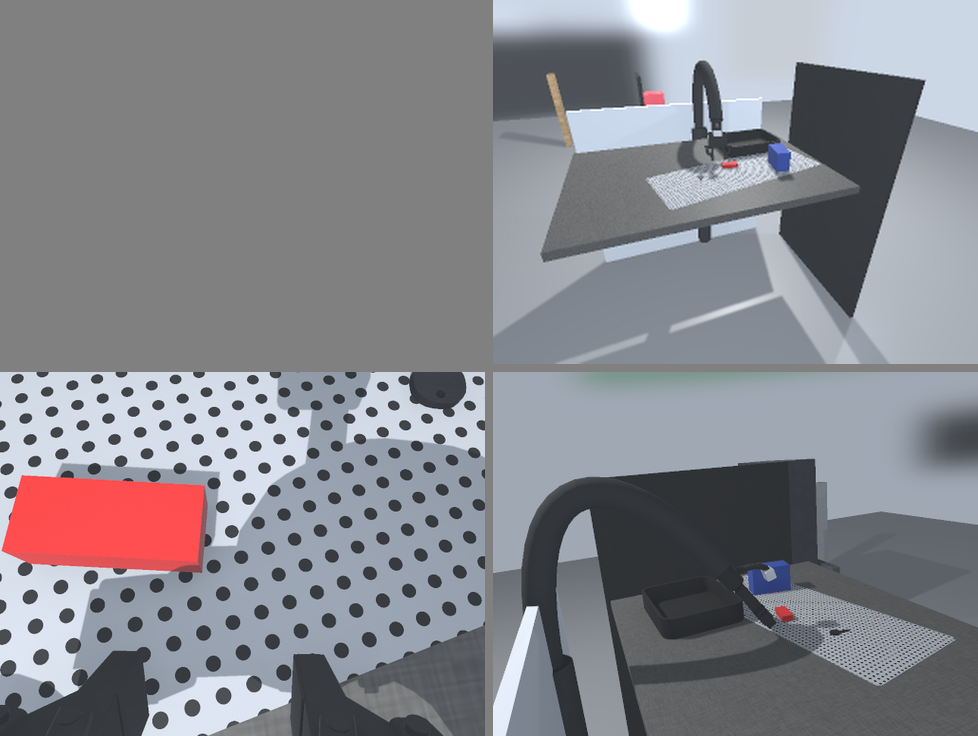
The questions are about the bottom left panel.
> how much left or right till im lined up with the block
left by 3.6 centimeters
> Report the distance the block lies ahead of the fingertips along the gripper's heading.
around 2.3 centimeters
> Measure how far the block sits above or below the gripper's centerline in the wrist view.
up by 4.1 centimeters
